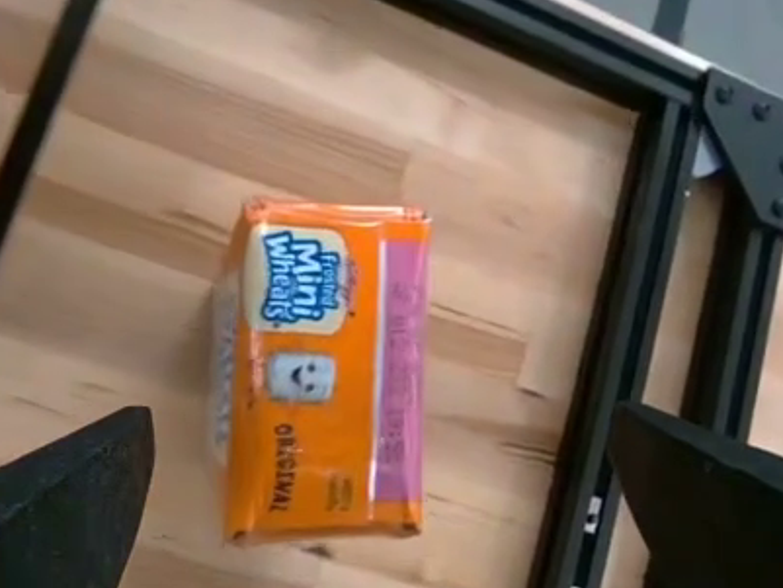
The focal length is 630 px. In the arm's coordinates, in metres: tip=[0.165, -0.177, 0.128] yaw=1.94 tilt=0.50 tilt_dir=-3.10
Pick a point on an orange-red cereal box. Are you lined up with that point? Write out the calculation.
Orange-red cereal box: at (321, 297)
Going straight down, the gripper lands at: (361, 421)
Offset right in the image ≈ -0.009 m
Offset up in the image ≈ 0.026 m
Image right, in the arm's axes = (cos(yaw), sin(yaw)) = (cos(1.94), sin(1.94)) = (-0.361, 0.933)
Image up, in the arm's axes = (-sin(yaw), cos(yaw)) = (-0.933, -0.361)
Move = offset right * image right + offset up * image up = -0.009 * (-0.361, 0.933) + 0.026 * (-0.933, -0.361) = (-0.021, -0.018) m
Target = tip + move = (0.165, -0.177) + (-0.021, -0.018) = (0.144, -0.195) m
Distance to move = sqrt((-0.021)^2 + (-0.018)^2) = 0.028 m
Lined up (within 0.02 m)? 0.028 >= 0.02, so no
